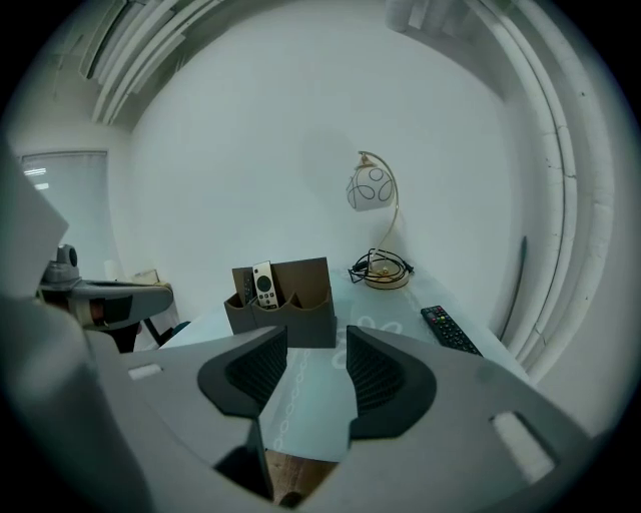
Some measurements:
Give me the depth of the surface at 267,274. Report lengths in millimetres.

304 millimetres.

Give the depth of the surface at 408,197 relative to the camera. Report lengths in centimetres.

54.4 centimetres.

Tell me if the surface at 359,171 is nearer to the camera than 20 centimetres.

No.

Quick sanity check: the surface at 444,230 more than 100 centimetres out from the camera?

No.

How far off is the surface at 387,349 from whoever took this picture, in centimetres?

6.9 centimetres.

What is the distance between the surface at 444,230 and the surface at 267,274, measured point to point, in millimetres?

702 millimetres.

